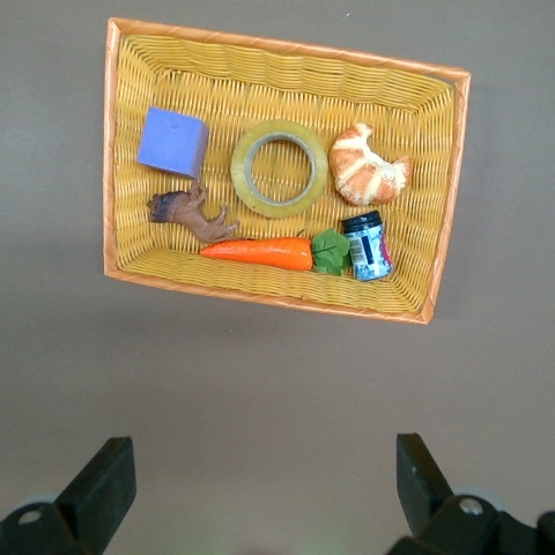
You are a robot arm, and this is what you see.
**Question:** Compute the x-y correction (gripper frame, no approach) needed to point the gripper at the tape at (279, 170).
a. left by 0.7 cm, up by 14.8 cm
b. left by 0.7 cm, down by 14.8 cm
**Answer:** a

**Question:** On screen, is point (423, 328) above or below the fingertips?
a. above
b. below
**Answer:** a

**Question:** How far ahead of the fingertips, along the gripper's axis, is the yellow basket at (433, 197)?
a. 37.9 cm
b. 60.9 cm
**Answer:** a

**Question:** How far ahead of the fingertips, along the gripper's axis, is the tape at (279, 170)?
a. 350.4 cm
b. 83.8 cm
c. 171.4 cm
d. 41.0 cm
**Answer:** d

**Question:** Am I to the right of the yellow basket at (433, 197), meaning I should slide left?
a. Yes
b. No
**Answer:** b

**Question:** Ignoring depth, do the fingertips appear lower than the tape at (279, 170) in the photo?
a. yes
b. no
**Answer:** a

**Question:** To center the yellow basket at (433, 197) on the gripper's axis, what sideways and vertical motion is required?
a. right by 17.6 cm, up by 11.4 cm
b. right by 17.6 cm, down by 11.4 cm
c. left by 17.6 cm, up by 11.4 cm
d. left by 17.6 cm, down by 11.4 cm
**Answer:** a

